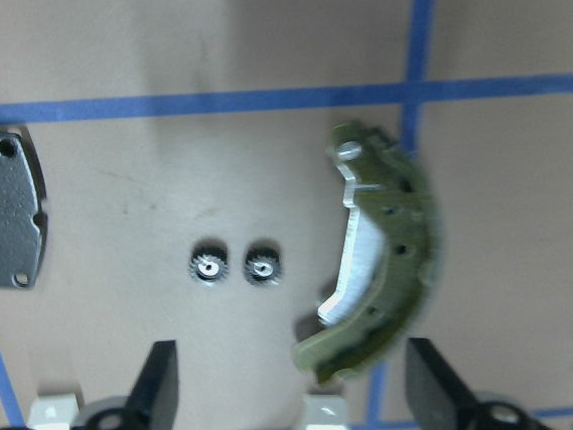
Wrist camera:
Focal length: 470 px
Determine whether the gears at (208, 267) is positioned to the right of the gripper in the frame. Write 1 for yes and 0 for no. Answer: 0
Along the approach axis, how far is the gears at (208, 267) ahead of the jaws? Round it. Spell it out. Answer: Eleven centimetres.
